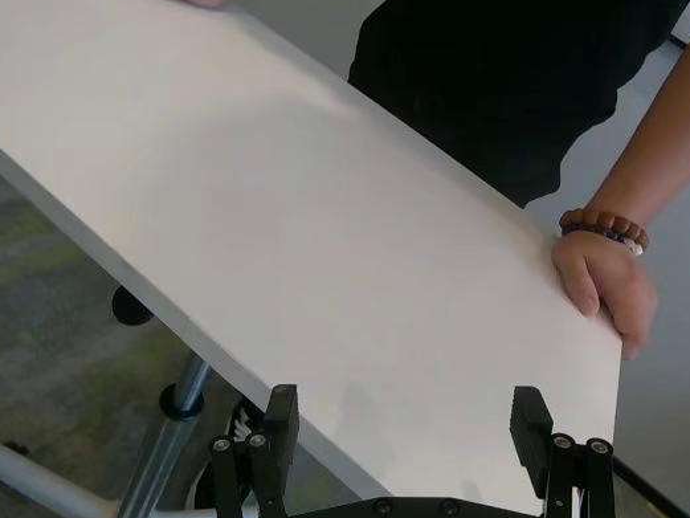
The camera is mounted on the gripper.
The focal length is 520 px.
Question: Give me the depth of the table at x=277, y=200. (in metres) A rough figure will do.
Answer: 0.35 m

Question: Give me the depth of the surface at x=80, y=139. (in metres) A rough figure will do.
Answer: 0.31 m

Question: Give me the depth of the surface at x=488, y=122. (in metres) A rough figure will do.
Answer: 0.70 m

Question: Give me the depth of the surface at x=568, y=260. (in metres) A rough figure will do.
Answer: 0.43 m

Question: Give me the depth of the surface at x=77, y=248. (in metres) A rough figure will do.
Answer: 1.30 m

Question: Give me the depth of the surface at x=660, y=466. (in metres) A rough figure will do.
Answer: 1.44 m

